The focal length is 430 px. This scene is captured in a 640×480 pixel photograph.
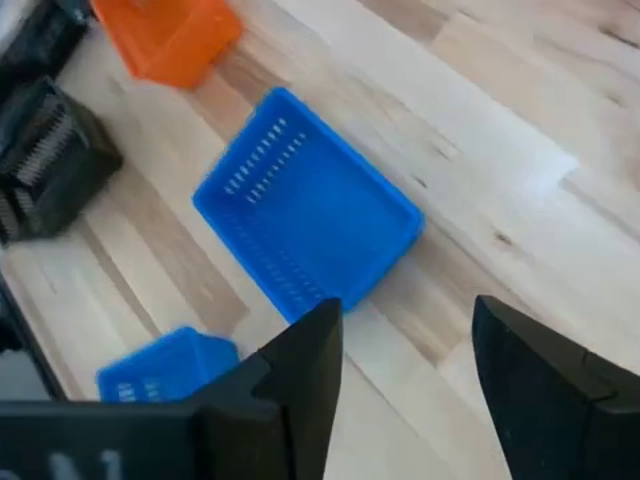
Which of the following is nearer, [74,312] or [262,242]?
[262,242]

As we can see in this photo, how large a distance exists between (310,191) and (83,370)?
1.039 feet

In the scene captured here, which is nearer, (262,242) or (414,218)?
(414,218)

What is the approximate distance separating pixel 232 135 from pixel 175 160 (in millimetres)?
73

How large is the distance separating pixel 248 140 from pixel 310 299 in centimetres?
13.0

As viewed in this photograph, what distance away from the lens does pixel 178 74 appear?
42.6 centimetres

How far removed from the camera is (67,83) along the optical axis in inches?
21.76

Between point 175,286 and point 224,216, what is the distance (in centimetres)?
11.6

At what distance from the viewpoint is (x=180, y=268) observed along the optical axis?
430mm

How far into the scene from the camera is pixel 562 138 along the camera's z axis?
282mm

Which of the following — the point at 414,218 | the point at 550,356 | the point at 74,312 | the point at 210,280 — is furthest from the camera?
the point at 74,312

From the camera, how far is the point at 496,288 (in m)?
0.292

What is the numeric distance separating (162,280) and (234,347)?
109 millimetres

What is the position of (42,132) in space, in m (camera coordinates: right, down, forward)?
(-0.306, -0.119, 0.512)

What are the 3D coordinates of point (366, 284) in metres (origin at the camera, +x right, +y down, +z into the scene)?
(0.031, 0.029, 0.286)

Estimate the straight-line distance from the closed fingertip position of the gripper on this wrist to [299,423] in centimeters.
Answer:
4.8

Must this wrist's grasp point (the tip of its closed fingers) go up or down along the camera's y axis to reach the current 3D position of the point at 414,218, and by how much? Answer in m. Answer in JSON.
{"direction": "up", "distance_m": 0.033}

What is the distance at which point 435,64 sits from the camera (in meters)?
0.332

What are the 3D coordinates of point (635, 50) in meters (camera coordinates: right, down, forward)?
(0.209, -0.127, 0.267)

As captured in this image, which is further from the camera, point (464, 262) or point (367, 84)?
point (367, 84)

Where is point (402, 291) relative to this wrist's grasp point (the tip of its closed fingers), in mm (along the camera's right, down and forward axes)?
(40, 20, 217)

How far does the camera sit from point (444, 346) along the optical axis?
30.4cm

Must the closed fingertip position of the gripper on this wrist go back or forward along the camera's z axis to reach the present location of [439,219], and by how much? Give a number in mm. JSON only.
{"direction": "forward", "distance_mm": 209}

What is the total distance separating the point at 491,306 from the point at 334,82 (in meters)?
0.318

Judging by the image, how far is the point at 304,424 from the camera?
0.228 ft

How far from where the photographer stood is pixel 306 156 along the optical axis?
0.372 meters

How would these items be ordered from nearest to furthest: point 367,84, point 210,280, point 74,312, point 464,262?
point 464,262 < point 367,84 < point 210,280 < point 74,312
